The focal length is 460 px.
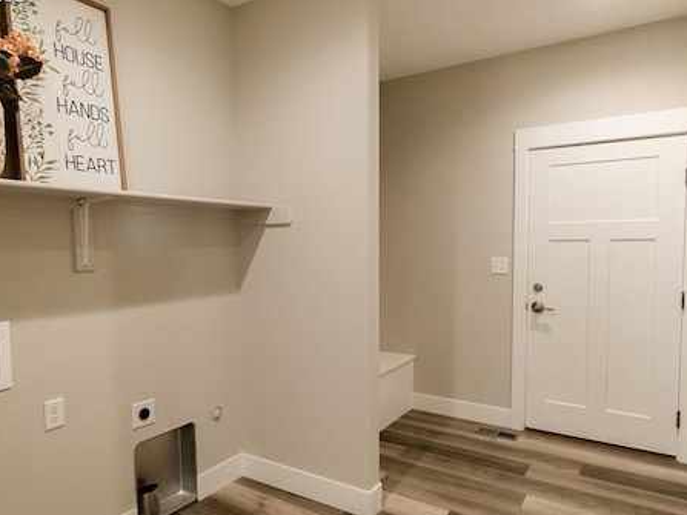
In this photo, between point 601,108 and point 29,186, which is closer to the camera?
point 29,186

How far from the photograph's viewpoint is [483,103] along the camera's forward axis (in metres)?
3.35

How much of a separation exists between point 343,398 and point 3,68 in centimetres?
187

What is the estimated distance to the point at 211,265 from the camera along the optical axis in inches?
97.5

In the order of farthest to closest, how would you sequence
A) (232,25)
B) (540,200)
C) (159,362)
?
(540,200), (232,25), (159,362)

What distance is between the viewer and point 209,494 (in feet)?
7.94

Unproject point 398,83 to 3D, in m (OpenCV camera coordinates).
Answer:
(0.43, -1.36, 3.72)

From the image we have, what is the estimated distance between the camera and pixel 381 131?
381 centimetres

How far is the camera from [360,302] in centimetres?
223

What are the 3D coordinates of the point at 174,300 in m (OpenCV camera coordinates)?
(-0.84, 0.22, 2.28)

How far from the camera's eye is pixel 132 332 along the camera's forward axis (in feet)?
6.83

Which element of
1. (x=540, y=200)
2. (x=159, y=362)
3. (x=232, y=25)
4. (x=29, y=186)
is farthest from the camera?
(x=540, y=200)

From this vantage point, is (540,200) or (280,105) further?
(540,200)

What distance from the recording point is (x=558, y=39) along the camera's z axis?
119 inches

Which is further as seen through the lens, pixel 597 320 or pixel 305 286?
pixel 597 320

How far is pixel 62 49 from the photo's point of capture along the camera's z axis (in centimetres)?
183

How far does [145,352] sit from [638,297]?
2853mm

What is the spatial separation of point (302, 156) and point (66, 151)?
1047 mm

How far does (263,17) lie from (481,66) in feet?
5.33

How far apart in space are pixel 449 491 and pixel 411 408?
1.21 m

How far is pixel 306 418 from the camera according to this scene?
2.42 meters

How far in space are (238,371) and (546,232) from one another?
86.4 inches

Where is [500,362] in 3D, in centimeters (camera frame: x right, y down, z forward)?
(112, 76, 332)
